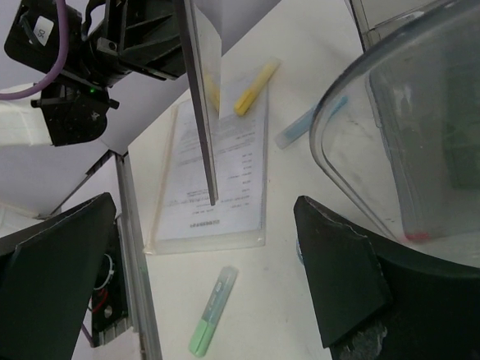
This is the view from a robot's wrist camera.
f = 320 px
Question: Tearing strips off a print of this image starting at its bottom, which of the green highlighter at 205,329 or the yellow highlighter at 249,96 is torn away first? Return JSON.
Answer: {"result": "the green highlighter"}

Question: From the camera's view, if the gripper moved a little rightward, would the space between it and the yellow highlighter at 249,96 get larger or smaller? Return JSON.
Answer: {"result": "smaller"}

